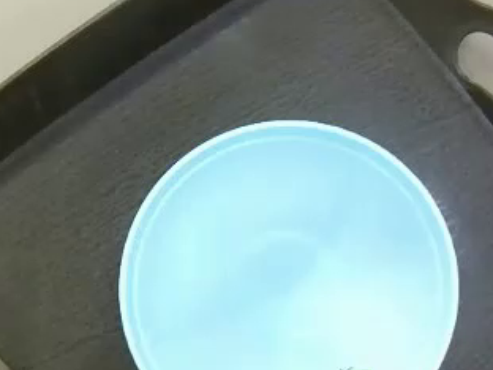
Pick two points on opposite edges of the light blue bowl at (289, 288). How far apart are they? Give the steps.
Real size ≈ 11.7 cm
Opposite edges: (137, 369), (437, 205)
Size in the image = √((437 − 137)² + (369 − 205)²) = 342 px
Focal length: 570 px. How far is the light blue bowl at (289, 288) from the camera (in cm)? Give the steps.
Depth = focal length × real size ÷ size in the image = 570 × 11.7 ÷ 342 = 19.5 cm
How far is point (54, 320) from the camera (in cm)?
24.6
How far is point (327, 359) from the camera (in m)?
0.190
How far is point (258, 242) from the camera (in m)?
0.198
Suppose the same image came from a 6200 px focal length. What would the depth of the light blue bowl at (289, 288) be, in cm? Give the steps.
Depth = focal length × real size ÷ size in the image = 6200 × 11.7 ÷ 342 = 212.1 cm
